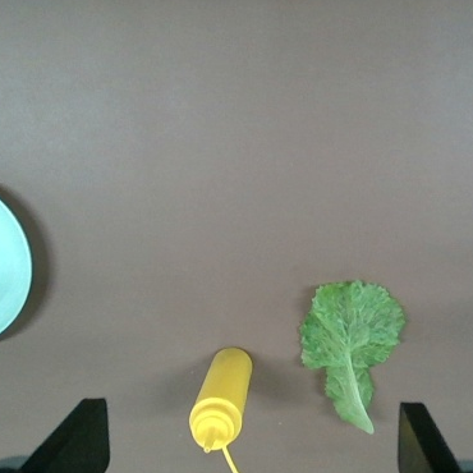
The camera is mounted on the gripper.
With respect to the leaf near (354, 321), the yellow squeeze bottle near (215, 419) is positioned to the left in the frame.
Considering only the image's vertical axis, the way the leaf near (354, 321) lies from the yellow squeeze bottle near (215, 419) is up.
